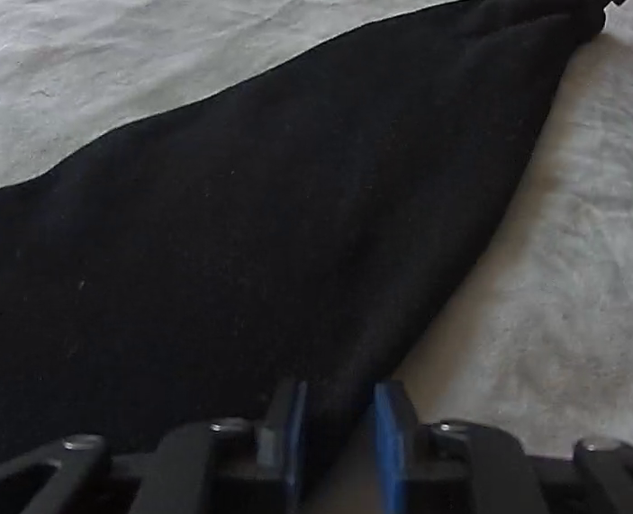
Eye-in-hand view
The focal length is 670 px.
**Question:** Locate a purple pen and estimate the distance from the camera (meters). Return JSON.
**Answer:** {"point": null, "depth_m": null}

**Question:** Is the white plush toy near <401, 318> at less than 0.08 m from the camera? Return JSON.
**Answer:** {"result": null}

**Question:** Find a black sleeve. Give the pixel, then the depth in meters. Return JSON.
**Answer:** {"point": [131, 250], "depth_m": 0.200}

